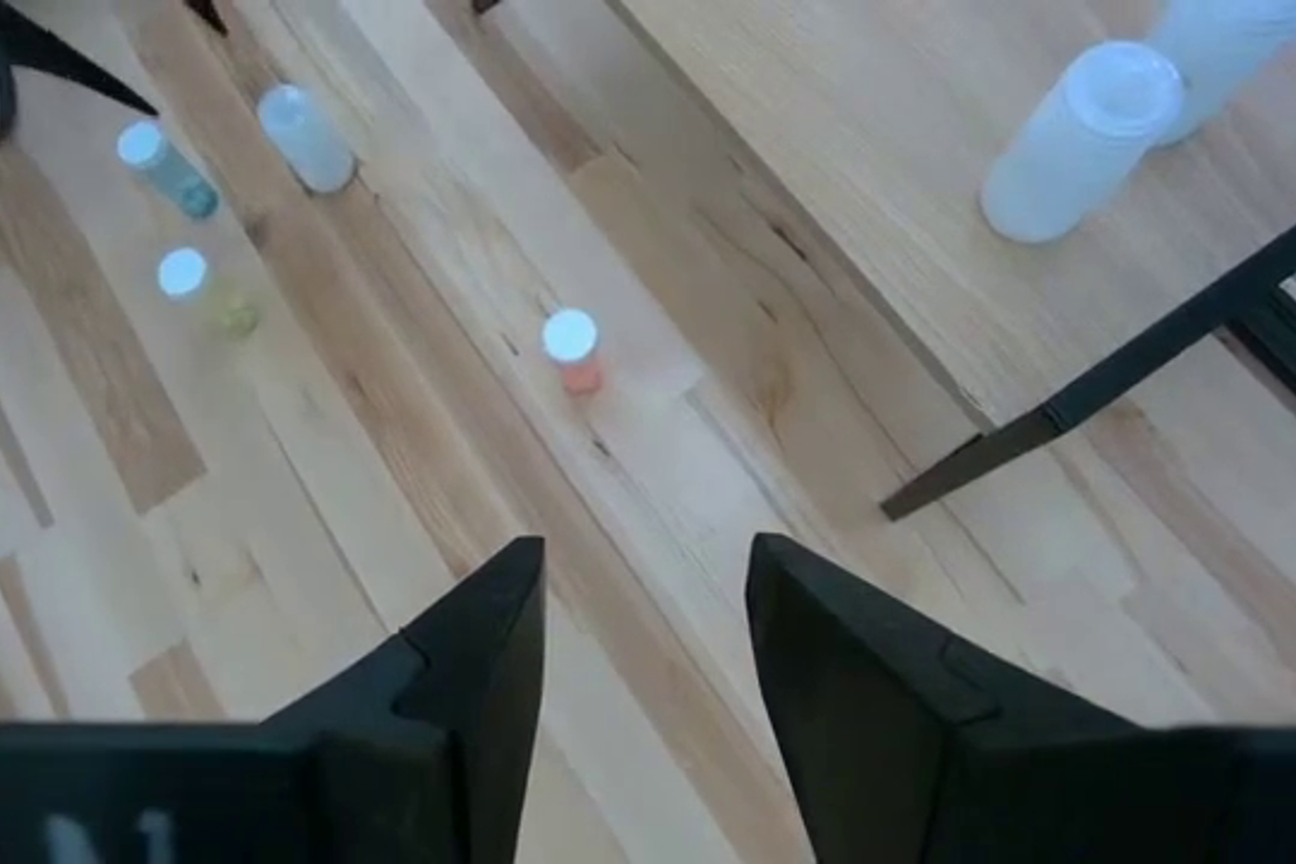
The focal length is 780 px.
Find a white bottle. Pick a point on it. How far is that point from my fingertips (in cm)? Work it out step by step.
Where the fingertips would meet: pixel (649, 569), depth ≈ 10.9 cm
White bottle: pixel (296, 123), depth ≈ 42.1 cm
Ahead = object depth - fingertip depth = 42.1 - 10.9 = 31.2 cm
Right of the fingertips ≈ -16.0 cm
Down from the fingertips ≈ -18.8 cm
Distance = √(ahead² + right² + down²) = √(31.2² + (-16.0)² + (-18.8)²) = 39.8 cm
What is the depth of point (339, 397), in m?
0.44
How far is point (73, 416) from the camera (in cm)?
46.0
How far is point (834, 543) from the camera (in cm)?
39.5
